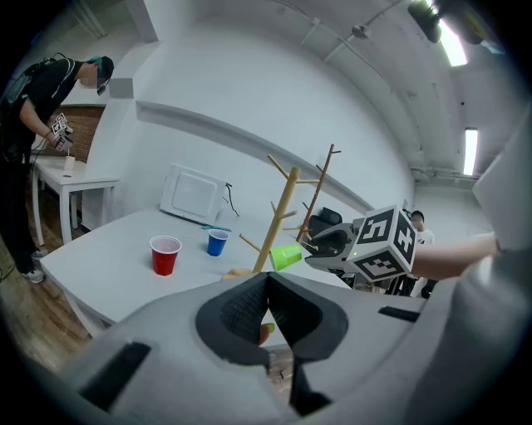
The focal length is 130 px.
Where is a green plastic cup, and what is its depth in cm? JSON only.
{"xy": [283, 257], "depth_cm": 29.8}
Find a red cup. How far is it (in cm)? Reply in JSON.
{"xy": [165, 248], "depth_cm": 25.9}
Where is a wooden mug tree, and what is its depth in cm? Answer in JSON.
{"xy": [279, 212], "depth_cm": 28.8}
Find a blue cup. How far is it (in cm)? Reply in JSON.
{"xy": [219, 238], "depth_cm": 38.7}
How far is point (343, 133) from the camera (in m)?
1.25
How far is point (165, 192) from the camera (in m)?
0.52
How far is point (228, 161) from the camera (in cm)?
111.0
